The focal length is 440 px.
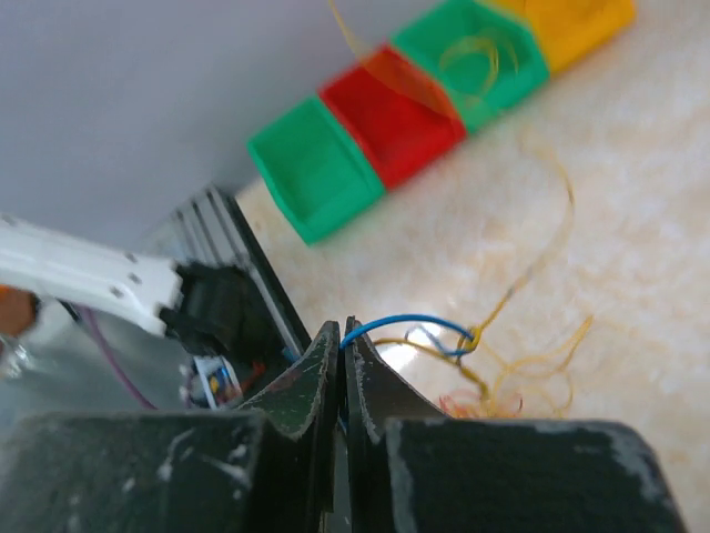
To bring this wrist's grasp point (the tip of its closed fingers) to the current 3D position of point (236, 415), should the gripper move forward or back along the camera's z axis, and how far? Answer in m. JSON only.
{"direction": "back", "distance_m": 0.114}

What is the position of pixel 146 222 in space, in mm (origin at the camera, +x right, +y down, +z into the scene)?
(-341, -78, 709)

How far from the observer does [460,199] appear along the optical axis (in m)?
0.522

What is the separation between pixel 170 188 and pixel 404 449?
28.95 inches

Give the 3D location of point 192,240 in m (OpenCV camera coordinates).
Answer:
(-0.253, -0.046, 0.676)

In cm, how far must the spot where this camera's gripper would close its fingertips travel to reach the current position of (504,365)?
31.3

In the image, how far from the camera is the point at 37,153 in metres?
0.566

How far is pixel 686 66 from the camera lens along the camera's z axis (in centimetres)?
48.8

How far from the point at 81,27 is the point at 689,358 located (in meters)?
0.712

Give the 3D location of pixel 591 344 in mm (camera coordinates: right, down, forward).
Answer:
(217, 68, 394)

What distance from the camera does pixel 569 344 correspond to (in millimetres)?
402

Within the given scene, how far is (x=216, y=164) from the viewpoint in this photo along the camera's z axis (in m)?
0.701

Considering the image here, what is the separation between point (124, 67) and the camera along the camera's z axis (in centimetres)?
54.7

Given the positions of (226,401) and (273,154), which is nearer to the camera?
(226,401)

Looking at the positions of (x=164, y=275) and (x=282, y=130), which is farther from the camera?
(x=282, y=130)

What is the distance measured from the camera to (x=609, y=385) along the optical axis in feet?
1.227

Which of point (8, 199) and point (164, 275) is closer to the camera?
point (164, 275)

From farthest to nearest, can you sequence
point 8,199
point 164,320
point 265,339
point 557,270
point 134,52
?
point 8,199 → point 134,52 → point 265,339 → point 557,270 → point 164,320

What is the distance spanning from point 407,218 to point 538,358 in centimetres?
22.5

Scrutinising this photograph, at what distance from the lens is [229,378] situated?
527 millimetres

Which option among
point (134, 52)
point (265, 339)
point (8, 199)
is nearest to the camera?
point (265, 339)

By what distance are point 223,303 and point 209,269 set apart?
0.039m

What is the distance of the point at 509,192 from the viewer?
50.0cm

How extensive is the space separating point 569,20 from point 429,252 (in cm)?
38.6

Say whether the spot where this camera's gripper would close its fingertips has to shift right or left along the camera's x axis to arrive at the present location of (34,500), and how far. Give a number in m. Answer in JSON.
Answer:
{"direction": "left", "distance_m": 0.018}

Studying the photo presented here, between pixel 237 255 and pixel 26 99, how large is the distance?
0.314m

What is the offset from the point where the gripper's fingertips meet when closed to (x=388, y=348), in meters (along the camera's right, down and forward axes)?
(0.040, 0.064, 0.321)
